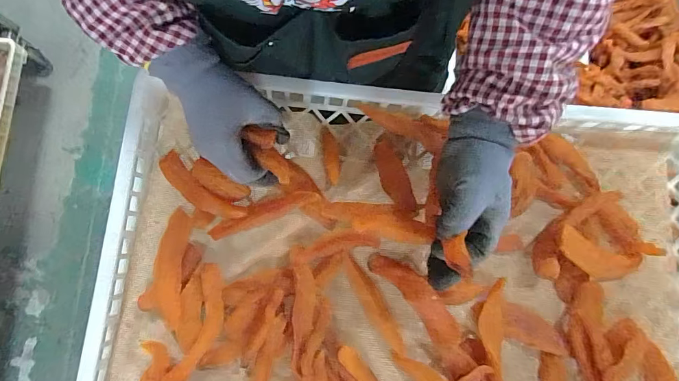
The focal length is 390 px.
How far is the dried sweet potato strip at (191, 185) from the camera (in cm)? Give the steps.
Edge pixels: (160, 158), (234, 218)
Actual size: about 10.8 cm
Size in the image = sqrt((234 - 160)^2 + (218 - 158)^2) = 95 px
Distance = focal length * actual size / size in the image = 390 * 10.8 / 95 = 44.3 cm
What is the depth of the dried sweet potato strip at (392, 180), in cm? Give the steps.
Edge pixels: (383, 134), (411, 217)
Actual size: about 9.6 cm
Size in the image = sqrt((411 - 383)^2 + (217 - 134)^2) = 88 px
Distance = focal length * actual size / size in the image = 390 * 9.6 / 88 = 42.5 cm
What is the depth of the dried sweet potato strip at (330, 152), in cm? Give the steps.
Edge pixels: (327, 125), (333, 186)
Actual size: about 7.0 cm
Size in the image = sqrt((333 - 327)^2 + (186 - 125)^2) = 61 px
Distance = focal length * actual size / size in the image = 390 * 7.0 / 61 = 44.8 cm
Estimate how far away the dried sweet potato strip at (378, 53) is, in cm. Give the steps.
Edge pixels: (347, 63), (409, 46)
Actual size: about 6.2 cm
Size in the image = sqrt((409 - 347)^2 + (63 - 46)^2) = 64 px
Distance = focal length * actual size / size in the image = 390 * 6.2 / 64 = 37.8 cm
